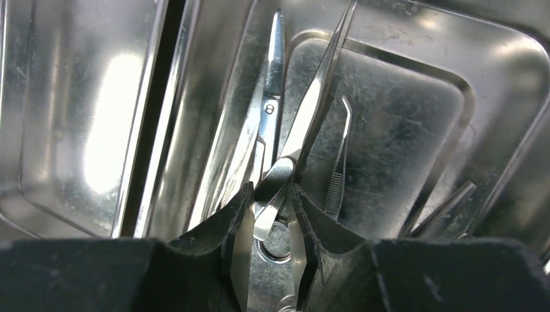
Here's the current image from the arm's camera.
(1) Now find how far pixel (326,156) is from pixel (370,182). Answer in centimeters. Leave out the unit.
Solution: 2.6
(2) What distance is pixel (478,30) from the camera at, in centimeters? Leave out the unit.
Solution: 12.3
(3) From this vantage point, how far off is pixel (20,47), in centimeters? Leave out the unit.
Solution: 18.4
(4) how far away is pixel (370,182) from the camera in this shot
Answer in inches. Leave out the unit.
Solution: 5.8
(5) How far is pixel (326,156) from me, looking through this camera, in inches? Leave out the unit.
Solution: 5.9
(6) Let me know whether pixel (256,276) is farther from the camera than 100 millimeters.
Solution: yes
